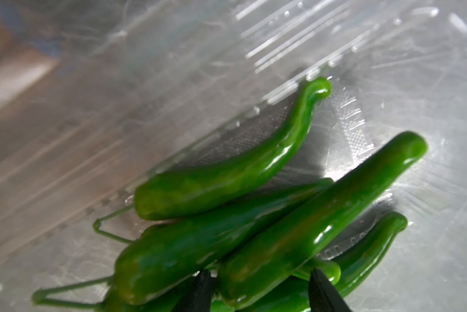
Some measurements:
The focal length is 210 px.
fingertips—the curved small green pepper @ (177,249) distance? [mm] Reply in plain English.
The curved small green pepper @ (177,249) is located 40 mm from the end effector's fingertips.
